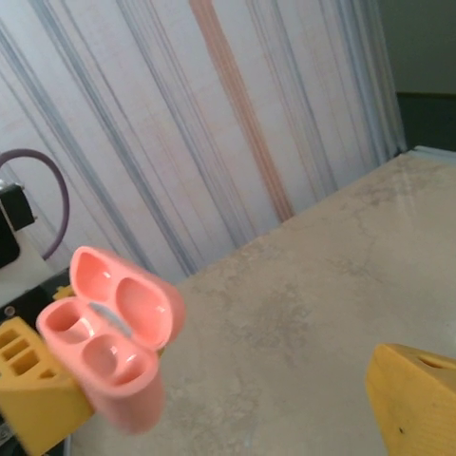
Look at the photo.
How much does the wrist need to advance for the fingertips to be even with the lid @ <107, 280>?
Close to 52 mm.
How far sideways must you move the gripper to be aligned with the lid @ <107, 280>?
Estimate: 27 mm to the left.
